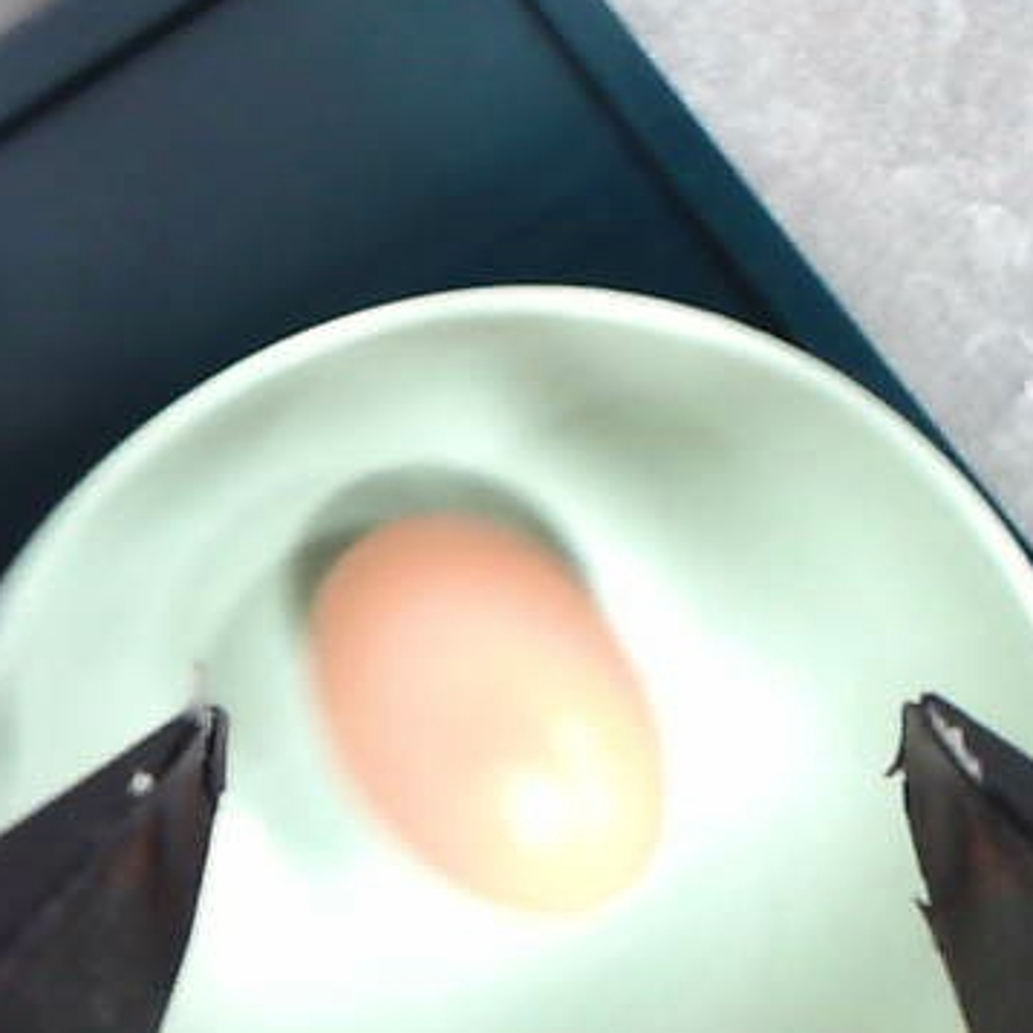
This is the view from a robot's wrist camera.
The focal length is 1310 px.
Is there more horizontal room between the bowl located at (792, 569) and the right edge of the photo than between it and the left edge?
no
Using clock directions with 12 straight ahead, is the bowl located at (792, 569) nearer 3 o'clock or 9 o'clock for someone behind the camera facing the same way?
3 o'clock
